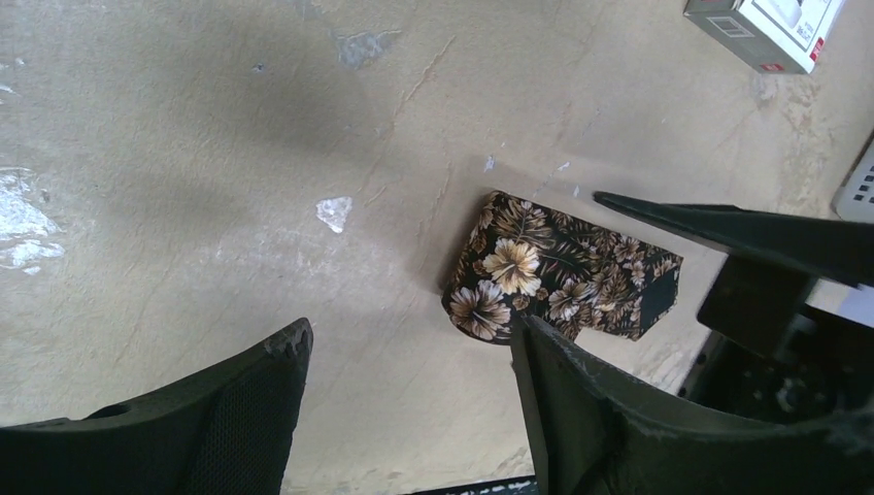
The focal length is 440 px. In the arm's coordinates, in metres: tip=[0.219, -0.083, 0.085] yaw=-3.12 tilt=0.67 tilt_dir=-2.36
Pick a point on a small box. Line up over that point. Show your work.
Small box: pixel (772, 31)
Spot straight below the gripper: (345, 250)
Gap right in the picture: about 0.251 m
Gap up in the picture: about 0.104 m
Picture right, in the arm's axes = (cos(yaw), sin(yaw)) = (cos(-3.12), sin(-3.12)) = (-1.000, -0.022)
Picture up, in the arm's axes = (-sin(yaw), cos(yaw)) = (0.022, -1.000)
Move = gap right * picture right + gap up * picture up = 0.251 * (-1.000, -0.022) + 0.104 * (0.022, -1.000) = (-0.249, -0.110) m
Goal = tip + move = (0.219, -0.083) + (-0.249, -0.110) = (-0.030, -0.193) m
Length of the move = sqrt((-0.249)^2 + (-0.110)^2) = 0.272 m
Lined up before the move (within 0.02 m)? 0.272 >= 0.02, so no
